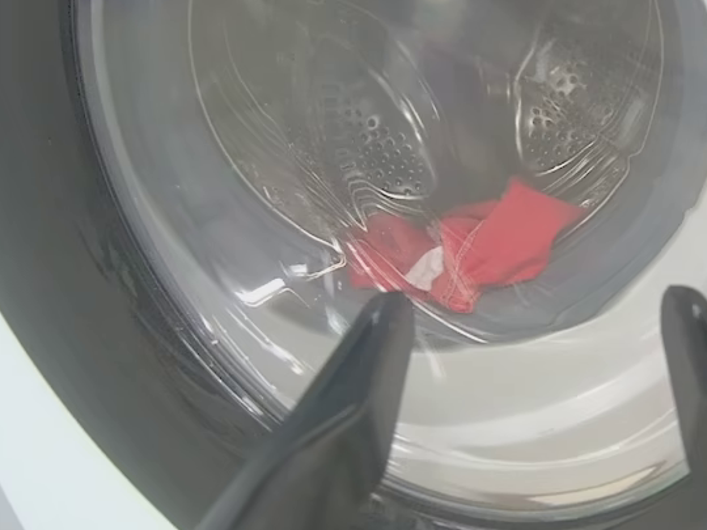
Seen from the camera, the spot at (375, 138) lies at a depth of 411 millimetres.
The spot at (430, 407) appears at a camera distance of 436 millimetres.
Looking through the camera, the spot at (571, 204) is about 395 millimetres away.
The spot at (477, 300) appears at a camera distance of 422 millimetres.
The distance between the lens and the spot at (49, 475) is 482 millimetres.
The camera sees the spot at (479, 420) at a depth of 438 millimetres.
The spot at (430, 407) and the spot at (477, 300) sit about 78 millimetres from each other.
